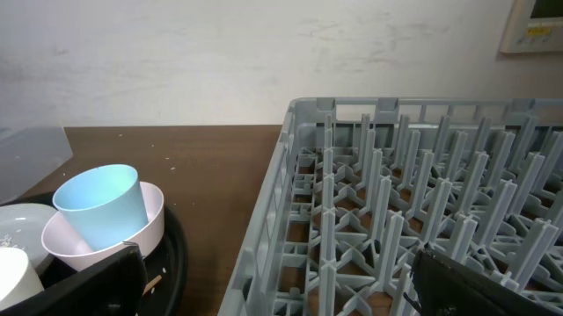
For alignment with the white cup at column 20, row 283, what lateral step should the arm take?
18.0 centimetres left to line up with the white cup at column 20, row 283.
So is the light-blue cup at column 98, row 219 left of the fingers, or right of them?
Left.
Depth to the white cup at column 20, row 283, please.
The camera is 19.7 centimetres from the white cup at column 20, row 283.
